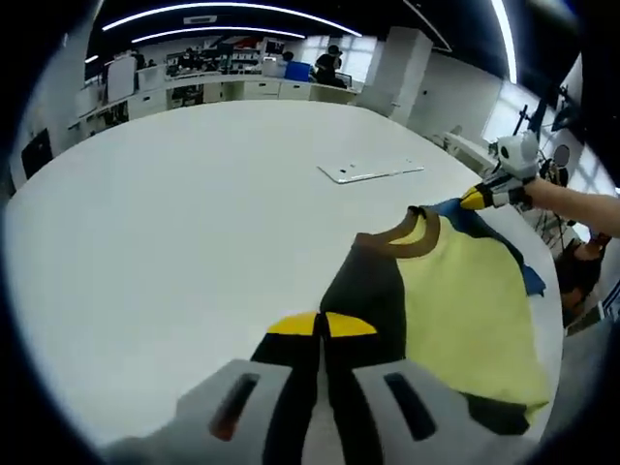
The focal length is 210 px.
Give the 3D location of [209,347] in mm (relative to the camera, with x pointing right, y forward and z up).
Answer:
(-76, 109, -83)

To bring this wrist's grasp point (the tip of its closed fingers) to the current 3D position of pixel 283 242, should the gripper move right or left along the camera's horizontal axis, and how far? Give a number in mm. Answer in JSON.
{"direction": "left", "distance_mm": 32}

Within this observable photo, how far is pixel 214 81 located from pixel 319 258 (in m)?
2.132

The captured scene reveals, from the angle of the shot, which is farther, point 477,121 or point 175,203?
point 477,121

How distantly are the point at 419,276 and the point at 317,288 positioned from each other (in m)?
0.104

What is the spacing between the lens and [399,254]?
0.659 ft

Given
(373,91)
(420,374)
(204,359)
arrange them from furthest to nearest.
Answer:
(373,91), (204,359), (420,374)

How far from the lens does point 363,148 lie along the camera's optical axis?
429 millimetres

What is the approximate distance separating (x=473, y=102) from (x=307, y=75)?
3.770 meters

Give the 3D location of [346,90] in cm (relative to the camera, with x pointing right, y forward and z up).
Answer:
(36.1, 225.9, 182.6)

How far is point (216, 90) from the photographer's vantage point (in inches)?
127.28

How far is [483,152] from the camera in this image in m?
1.891

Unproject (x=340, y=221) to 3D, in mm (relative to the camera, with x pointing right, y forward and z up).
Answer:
(24, 232, 7)

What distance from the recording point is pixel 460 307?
6.28 inches

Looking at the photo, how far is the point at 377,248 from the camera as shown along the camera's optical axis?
0.668ft

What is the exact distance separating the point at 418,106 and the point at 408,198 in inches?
200.98

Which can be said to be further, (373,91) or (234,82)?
(373,91)

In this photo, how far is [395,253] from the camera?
20.1 cm

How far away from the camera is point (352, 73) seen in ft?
13.694

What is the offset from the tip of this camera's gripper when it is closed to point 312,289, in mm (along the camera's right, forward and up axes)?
(-3, 39, 0)

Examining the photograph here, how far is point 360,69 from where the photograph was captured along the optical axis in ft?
13.106

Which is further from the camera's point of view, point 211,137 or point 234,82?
point 234,82

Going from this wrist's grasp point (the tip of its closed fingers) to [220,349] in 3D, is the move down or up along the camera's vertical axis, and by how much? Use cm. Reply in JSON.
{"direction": "down", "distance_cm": 3.4}

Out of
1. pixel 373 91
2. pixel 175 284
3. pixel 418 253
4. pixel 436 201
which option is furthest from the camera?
pixel 373 91

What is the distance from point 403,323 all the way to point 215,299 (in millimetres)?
151

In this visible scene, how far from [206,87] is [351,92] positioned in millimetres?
3135

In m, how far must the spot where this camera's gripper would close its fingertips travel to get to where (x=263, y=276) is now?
0.059
